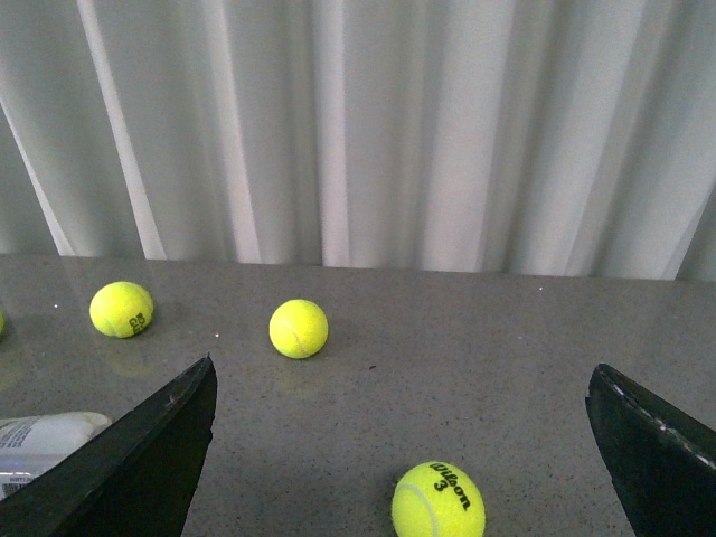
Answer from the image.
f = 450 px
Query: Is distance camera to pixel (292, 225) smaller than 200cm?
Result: yes
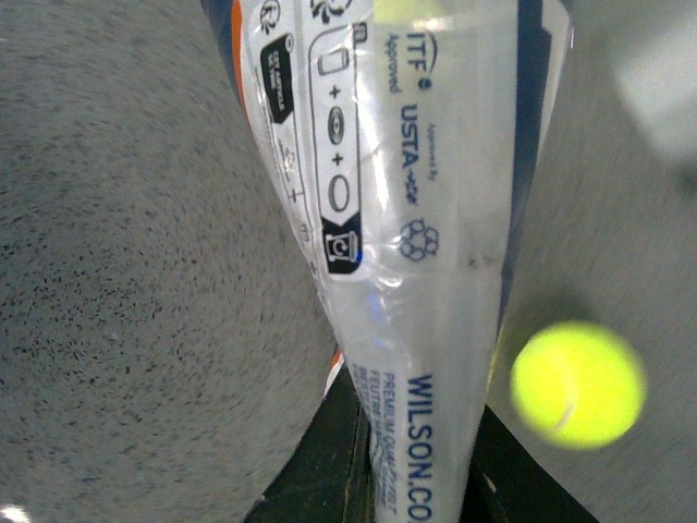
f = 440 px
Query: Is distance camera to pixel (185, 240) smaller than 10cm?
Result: no
